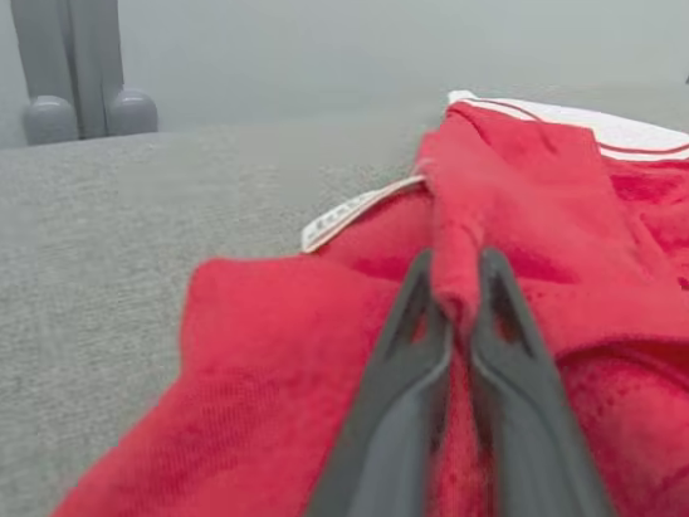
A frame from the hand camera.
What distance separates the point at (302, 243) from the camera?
Roughly 25.6 cm.
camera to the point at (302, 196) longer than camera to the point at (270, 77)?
No.
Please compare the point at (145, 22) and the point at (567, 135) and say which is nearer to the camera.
The point at (567, 135).
